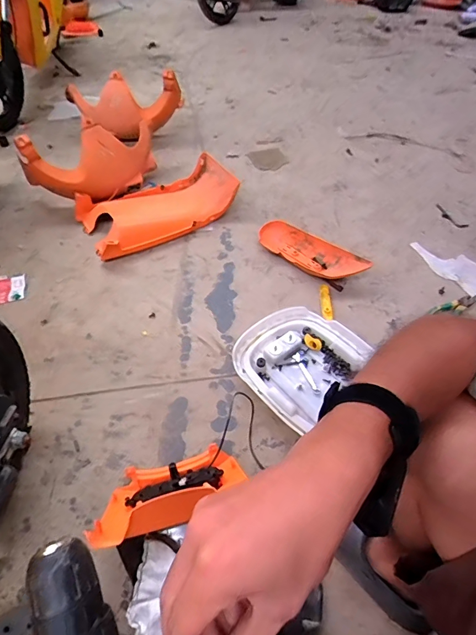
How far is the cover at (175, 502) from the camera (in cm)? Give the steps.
Edge pixels: (83, 532), (247, 477)
True size ≈ 28.9 cm
Apparent size = sqrt((247 - 83)^2 + (532 - 477)^2) = 173 px
Focal length ≈ 390 px
Depth = focal length * true size / apparent size = 390 * 28.9 / 173 = 65.2 cm
